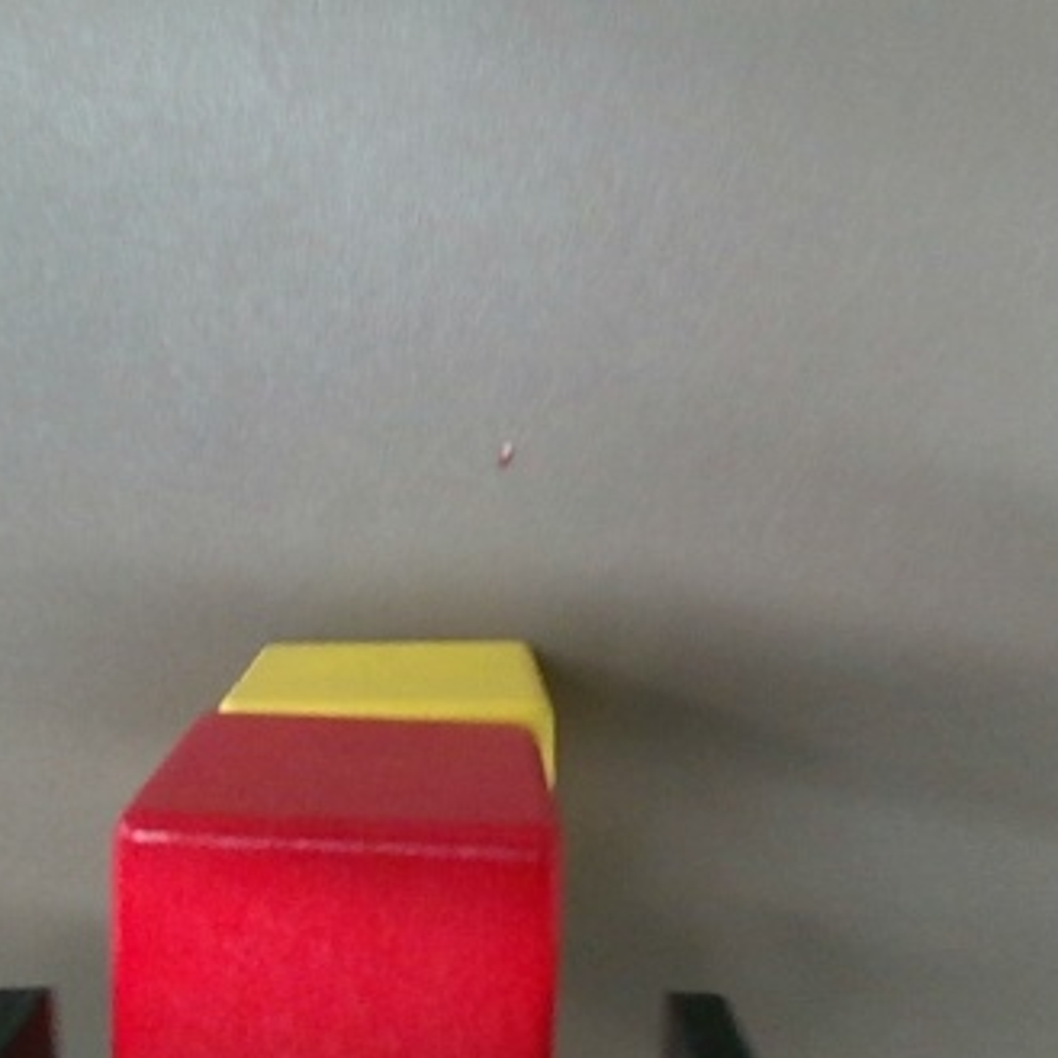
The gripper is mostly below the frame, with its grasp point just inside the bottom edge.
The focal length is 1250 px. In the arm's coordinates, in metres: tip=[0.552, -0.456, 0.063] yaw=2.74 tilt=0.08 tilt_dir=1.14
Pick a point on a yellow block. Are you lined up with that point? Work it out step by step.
Yellow block: pixel (400, 686)
Going straight down, the gripper lands at: (359, 1038)
Gap right in the image ≈ 0.006 m
Gap up in the image ≈ 0.038 m
Image right, in the arm's axes = (cos(yaw), sin(yaw)) = (cos(2.74), sin(2.74)) = (-0.920, 0.391)
Image up, in the arm's axes = (-sin(yaw), cos(yaw)) = (-0.391, -0.920)
Move = gap right · image right + gap up · image up = 0.006 · (-0.920, 0.391) + 0.038 · (-0.391, -0.920) = (-0.020, -0.033) m
Target = tip + move = (0.552, -0.456) + (-0.020, -0.033) = (0.532, -0.489) m
Distance to move = √((-0.020)² + (-0.033)²) = 0.039 m
Lined up (within 0.02 m)? 0.039 ≥ 0.02, so no
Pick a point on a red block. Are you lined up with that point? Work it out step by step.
Red block: pixel (332, 1024)
Going straight down, the gripper lands at: (359, 1038)
Gap right in the image ≈ 0.000 m
Gap up in the image ≈ 0.021 m
Image right, in the arm's axes = (cos(yaw), sin(yaw)) = (cos(2.74), sin(2.74)) = (-0.920, 0.391)
Image up, in the arm's axes = (-sin(yaw), cos(yaw)) = (-0.391, -0.920)
Move = gap right · image right + gap up · image up = 0.000 · (-0.920, 0.391) + 0.021 · (-0.391, -0.920) = (-0.008, -0.019) m
Target = tip + move = (0.552, -0.456) + (-0.008, -0.019) = (0.544, -0.475) m
Distance to move = √((-0.008)² + (-0.019)²) = 0.021 m
Lined up (within 0.02 m)? 0.021 ≥ 0.02, so no
